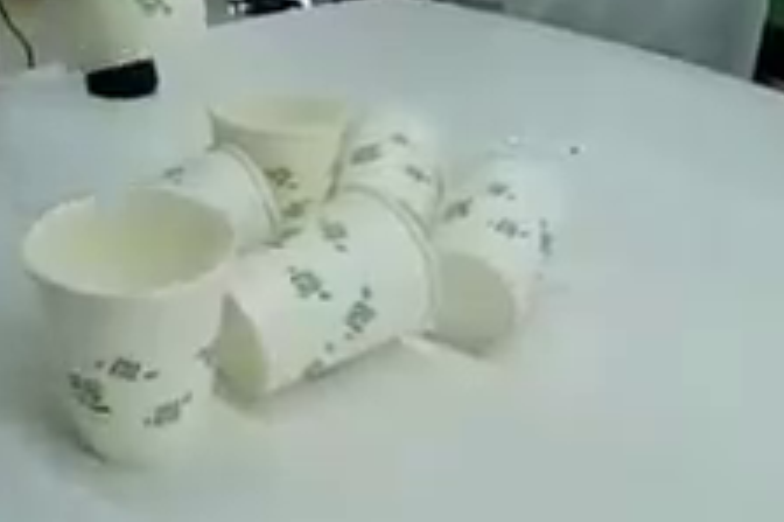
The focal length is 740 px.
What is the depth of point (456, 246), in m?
0.319
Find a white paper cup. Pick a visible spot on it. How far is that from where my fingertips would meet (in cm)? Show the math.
Where the fingertips would meet: pixel (353, 515), depth ≈ 12.8 cm
White paper cup: pixel (131, 271), depth ≈ 27.2 cm
Ahead = object depth − fingertip depth = 27.2 − 12.8 = 14.4 cm
Right of the fingertips ≈ -7.2 cm
Down from the fingertips ≈ -3.4 cm
Distance = √(ahead² + right² + down²) = √(14.4² + (-7.2)² + (-3.4)²) = 16.5 cm
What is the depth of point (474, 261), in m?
0.315
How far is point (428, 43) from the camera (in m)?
0.942
